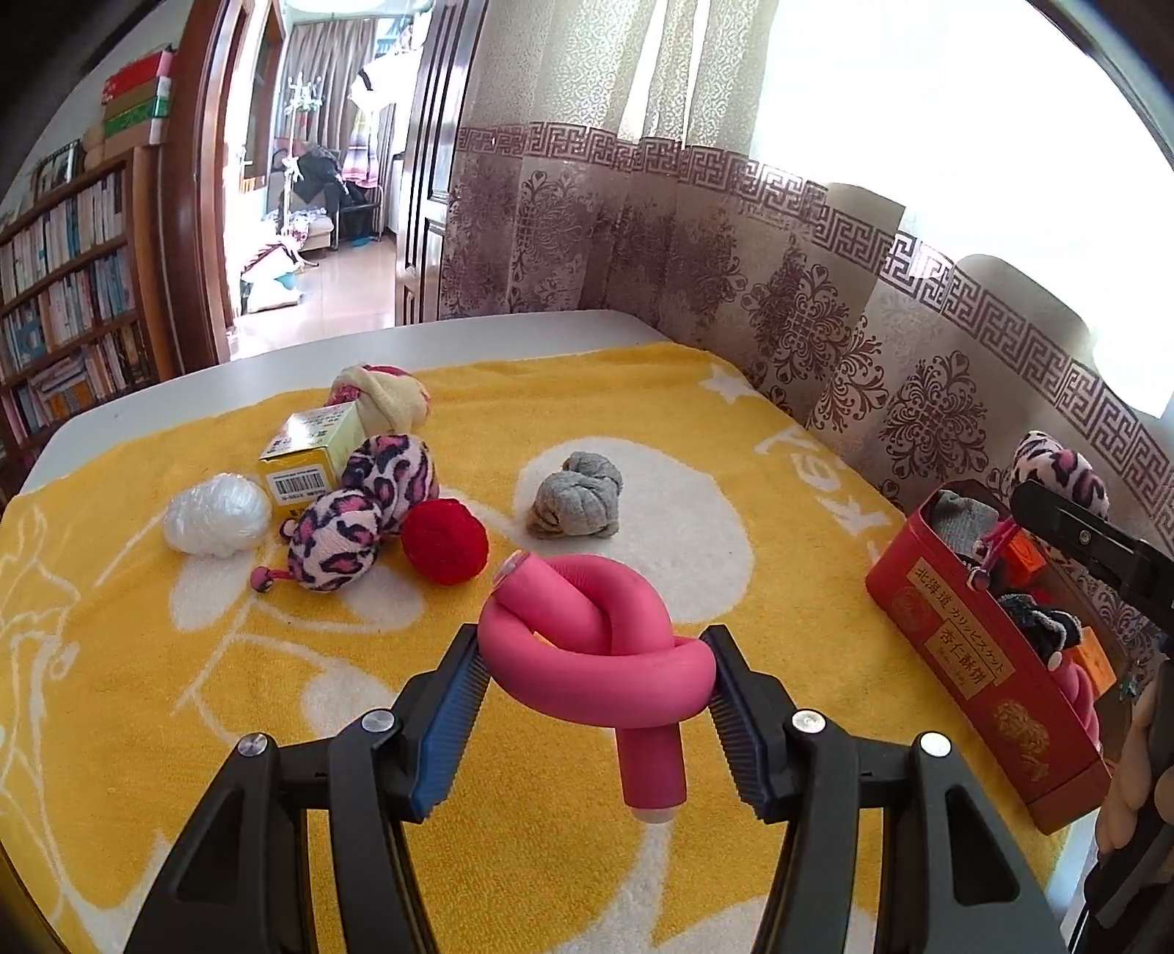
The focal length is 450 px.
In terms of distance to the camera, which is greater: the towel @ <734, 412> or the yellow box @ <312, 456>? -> towel
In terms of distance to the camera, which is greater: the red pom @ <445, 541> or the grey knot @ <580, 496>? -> grey knot
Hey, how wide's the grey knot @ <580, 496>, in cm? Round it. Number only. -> 4
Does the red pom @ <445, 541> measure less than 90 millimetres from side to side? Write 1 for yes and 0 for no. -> 1
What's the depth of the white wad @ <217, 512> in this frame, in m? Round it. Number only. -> 0.16
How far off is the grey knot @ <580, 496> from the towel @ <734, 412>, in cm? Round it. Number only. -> 24
